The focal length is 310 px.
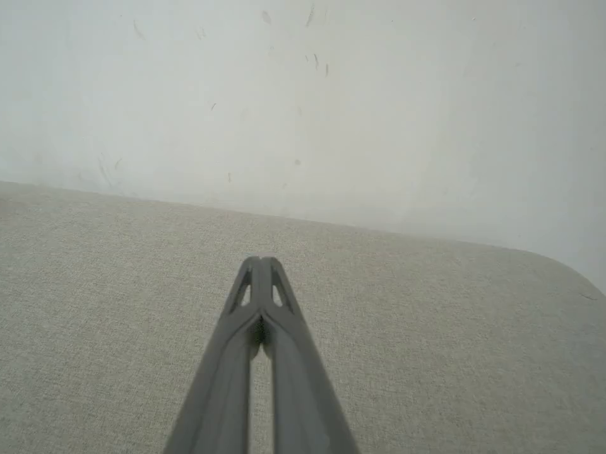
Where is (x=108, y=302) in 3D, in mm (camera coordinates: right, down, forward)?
(-178, 69, 264)

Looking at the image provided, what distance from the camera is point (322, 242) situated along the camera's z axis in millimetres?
413

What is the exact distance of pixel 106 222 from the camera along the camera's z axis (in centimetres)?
37.5

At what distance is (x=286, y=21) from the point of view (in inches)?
17.27

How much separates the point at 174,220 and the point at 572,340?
47.0cm

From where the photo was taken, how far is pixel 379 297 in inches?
13.18

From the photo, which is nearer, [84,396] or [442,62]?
[84,396]

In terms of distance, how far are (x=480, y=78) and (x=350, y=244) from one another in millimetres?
310

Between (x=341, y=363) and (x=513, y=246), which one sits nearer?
(x=341, y=363)

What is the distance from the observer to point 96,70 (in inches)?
18.76

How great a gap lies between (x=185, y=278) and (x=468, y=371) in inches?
10.55

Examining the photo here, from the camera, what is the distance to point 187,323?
0.855 feet

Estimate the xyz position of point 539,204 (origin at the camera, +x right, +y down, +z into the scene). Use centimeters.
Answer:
(40.3, -3.9, 58.0)

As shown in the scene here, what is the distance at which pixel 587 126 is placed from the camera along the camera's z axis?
504 mm

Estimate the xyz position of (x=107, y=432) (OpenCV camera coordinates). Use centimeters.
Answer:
(-12.7, 13.5, 18.6)

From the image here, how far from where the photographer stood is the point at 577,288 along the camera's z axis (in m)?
0.430

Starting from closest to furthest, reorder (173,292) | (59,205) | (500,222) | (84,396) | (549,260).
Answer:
(84,396), (173,292), (59,205), (549,260), (500,222)

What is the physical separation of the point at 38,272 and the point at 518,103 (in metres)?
0.659

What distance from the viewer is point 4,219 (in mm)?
348

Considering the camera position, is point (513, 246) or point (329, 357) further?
point (513, 246)

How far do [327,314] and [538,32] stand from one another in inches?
18.58

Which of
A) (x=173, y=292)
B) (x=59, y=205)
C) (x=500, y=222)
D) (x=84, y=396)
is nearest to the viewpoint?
(x=84, y=396)

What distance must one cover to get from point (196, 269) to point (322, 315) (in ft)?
0.453
